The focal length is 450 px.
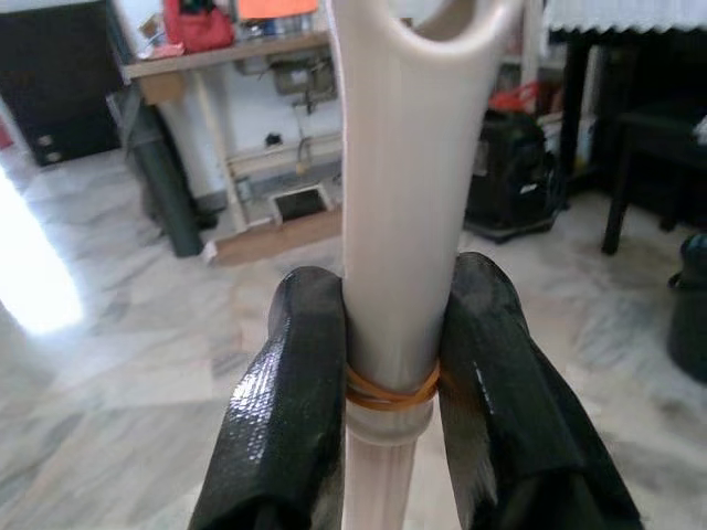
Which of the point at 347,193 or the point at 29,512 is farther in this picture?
the point at 29,512

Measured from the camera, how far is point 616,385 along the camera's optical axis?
0.997 meters

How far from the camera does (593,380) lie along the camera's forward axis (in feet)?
3.335

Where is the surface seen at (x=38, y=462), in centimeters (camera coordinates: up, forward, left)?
(-45.9, 104.0, 74.0)

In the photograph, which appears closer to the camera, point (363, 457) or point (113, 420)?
point (363, 457)

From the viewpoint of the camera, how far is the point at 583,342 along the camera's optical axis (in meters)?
1.117

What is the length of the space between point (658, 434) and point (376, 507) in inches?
40.00

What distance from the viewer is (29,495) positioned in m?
0.974

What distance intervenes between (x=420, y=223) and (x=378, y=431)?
4.8 centimetres

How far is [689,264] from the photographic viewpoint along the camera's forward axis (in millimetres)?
927

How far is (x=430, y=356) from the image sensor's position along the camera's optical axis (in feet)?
0.289

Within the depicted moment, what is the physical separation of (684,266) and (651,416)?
318mm

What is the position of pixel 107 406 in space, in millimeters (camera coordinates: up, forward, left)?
(-368, 1153, 643)

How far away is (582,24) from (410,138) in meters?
1.547

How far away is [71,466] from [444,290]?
1.237 meters

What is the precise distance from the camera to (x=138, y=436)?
1060 millimetres

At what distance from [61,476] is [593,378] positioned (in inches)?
47.77

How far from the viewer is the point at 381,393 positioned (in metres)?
0.086

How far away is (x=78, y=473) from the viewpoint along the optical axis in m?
1.002

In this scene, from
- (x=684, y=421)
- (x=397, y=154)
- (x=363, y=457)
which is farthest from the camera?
(x=684, y=421)

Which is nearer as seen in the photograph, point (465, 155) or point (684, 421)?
point (465, 155)

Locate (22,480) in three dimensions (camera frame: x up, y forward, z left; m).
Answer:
(-0.485, 1.006, 0.748)

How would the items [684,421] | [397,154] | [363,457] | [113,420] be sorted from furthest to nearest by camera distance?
[113,420] > [684,421] > [363,457] > [397,154]
